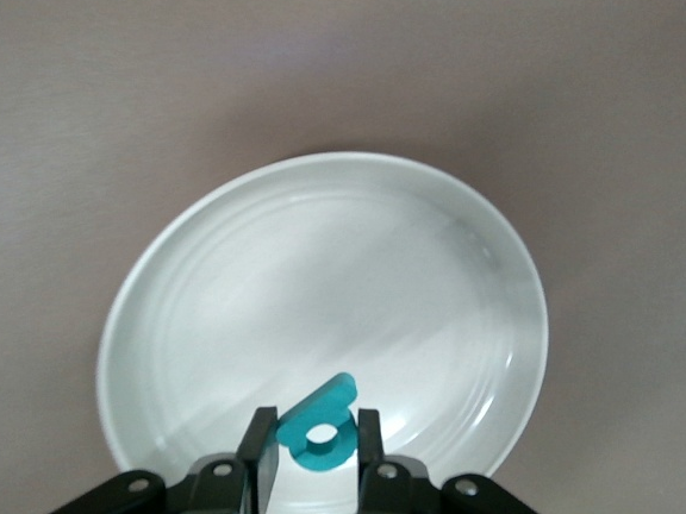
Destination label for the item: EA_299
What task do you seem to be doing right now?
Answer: I seem to be picking up a small object from a dish or placing it there.
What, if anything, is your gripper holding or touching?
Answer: A teal piece shaped like a 6
What distance is the beige plate at pixel column 204, row 292 from the camera at? Use m.
Answer: around 0.198 meters
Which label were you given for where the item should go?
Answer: EA_299
What's the distance from my viewpoint to the spot at pixel column 136, row 14? Use m.
Answer: around 0.172 meters
Can you tell me which is farther away, the spot at pixel column 644, row 384 or the spot at pixel column 540, row 346?
Answer: the spot at pixel column 644, row 384
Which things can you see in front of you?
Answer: I can see a round white plate, a teal piece with a hole in it, black gripper jaws and a plain greyish-brown surface.
From where this photo was taken, how far away is the spot at pixel column 494, row 7? Use m.
Answer: around 0.197 meters
